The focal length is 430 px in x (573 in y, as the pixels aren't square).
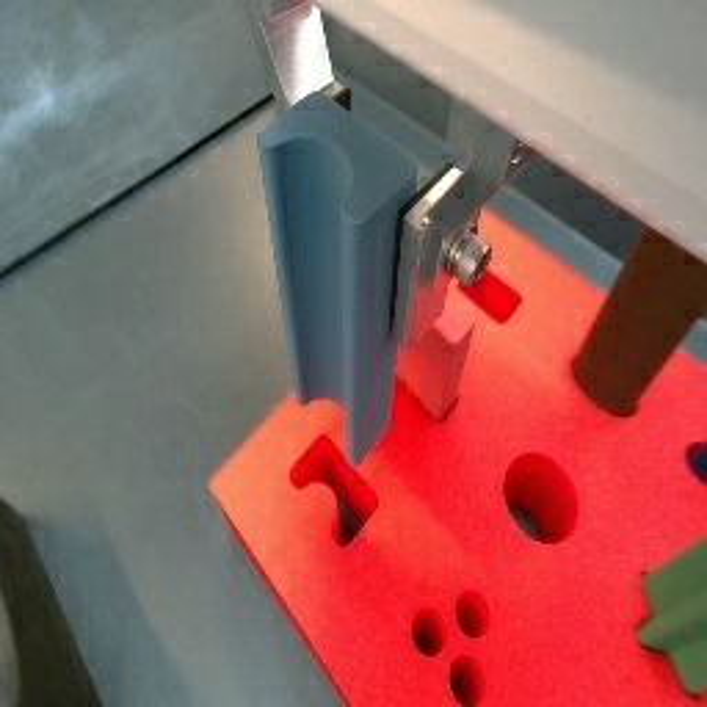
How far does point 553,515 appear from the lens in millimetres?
229

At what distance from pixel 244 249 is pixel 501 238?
0.204 m

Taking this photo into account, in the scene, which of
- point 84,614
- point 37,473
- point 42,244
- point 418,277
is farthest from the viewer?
point 42,244

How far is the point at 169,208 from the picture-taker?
1.279 feet

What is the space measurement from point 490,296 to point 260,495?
17.7 cm

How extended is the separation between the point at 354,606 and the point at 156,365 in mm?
202

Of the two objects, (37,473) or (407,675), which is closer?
(407,675)

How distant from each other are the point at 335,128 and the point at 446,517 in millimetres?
147

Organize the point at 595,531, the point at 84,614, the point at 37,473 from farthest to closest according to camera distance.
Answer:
the point at 37,473 → the point at 84,614 → the point at 595,531

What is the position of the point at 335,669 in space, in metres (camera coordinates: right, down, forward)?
(-0.004, 0.099, 0.179)

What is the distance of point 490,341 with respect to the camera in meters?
0.253

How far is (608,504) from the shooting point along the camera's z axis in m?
0.208

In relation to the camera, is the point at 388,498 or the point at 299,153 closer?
the point at 299,153

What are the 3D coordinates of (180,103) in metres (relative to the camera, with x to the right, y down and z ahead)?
(-0.161, -0.183, 0.418)

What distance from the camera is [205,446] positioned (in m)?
0.282

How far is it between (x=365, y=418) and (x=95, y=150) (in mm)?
355

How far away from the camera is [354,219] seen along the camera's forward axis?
4.03 inches

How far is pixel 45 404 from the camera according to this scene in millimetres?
299

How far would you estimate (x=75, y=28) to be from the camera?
0.378 metres

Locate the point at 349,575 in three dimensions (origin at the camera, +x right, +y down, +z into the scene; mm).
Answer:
(2, 76, 196)

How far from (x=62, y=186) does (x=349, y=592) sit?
35.9 centimetres

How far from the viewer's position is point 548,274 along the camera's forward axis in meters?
0.275
